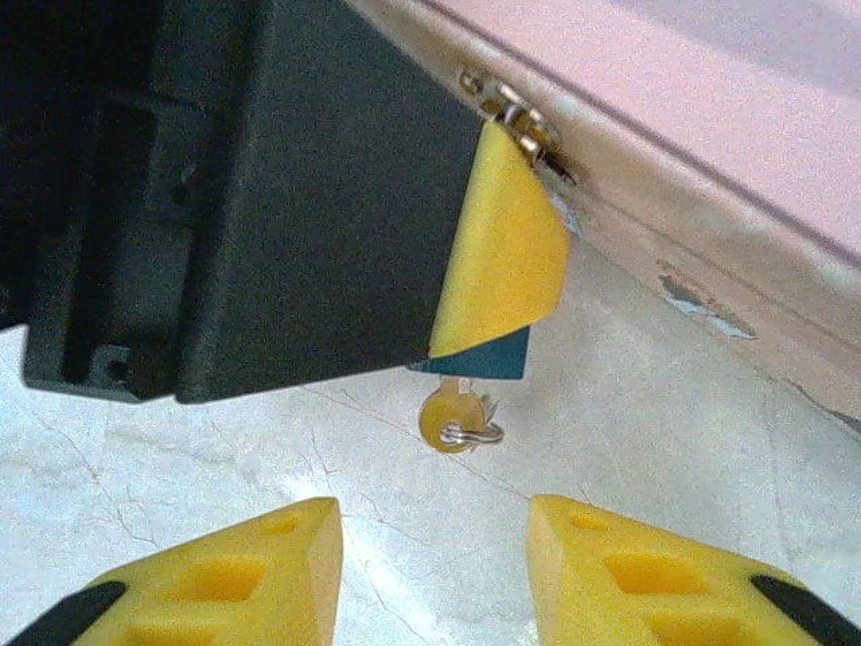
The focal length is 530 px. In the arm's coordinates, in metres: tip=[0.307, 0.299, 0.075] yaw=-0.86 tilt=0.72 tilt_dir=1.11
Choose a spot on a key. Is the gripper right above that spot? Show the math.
Key: at (448, 415)
Spot straight below the gripper: (506, 485)
Gap right in the picture ≈ -0.001 m
Gap up in the picture ≈ 0.019 m
Picture right, in the arm's axes = (cos(yaw), sin(yaw)) = (cos(-0.86), sin(-0.86)) = (0.652, -0.758)
Picture up, in the arm's axes = (-sin(yaw), cos(yaw)) = (0.758, 0.652)
Move = gap right × picture right + gap up × picture up = -0.001 × (0.652, -0.758) + 0.019 × (0.758, 0.652) = (0.014, 0.013) m
Goal = tip + move = (0.307, 0.299) + (0.014, 0.013) = (0.321, 0.312) m
Length of the move = √(0.014² + 0.013²) = 0.019 m
Lined up (within 0.02 m)? 0.019 < 0.02, so yes
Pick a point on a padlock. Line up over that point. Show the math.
Padlock: at (482, 358)
Spot straight below the gripper: (506, 485)
Gap right in the picture ≈ 0.008 m (measured in the arm's xy plane; from this camera angle, the point appears left of the landing spot)
Gap up in the picture ≈ 0.030 m
Picture right, in the arm's axes = (cos(yaw), sin(yaw)) = (cos(-0.86), sin(-0.86)) = (0.652, -0.758)
Picture up, in the arm's axes = (-sin(yaw), cos(yaw)) = (0.758, 0.652)
Move = gap right × picture right + gap up × picture up = 0.008 × (0.652, -0.758) + 0.030 × (0.758, 0.652) = (0.028, 0.013) m
Goal = tip + move = (0.307, 0.299) + (0.028, 0.013) = (0.335, 0.312) m
Length of the move = √(0.028² + 0.013²) = 0.031 m
Lined up before the move (within 0.02 m)? 0.031 ≥ 0.02, so no
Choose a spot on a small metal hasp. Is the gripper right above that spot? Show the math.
Small metal hasp: at (518, 121)
Spot straight below the gripper: (506, 485)
Gap right in the picture ≈ 0.020 m
Gap up in the picture ≈ 0.070 m
Picture right, in the arm's axes = (cos(yaw), sin(yaw)) = (cos(-0.86), sin(-0.86)) = (0.652, -0.758)
Picture up, in the arm's axes = (-sin(yaw), cos(yaw)) = (0.758, 0.652)
Move = gap right × picture right + gap up × picture up = 0.020 × (0.652, -0.758) + 0.070 × (0.758, 0.652) = (0.066, 0.030) m
Goal = tip + move = (0.307, 0.299) + (0.066, 0.030) = (0.373, 0.329) m
Length of the move = √(0.066² + 0.030²) = 0.072 m
Lined up (within 0.02 m)? 0.072 ≥ 0.02, so no
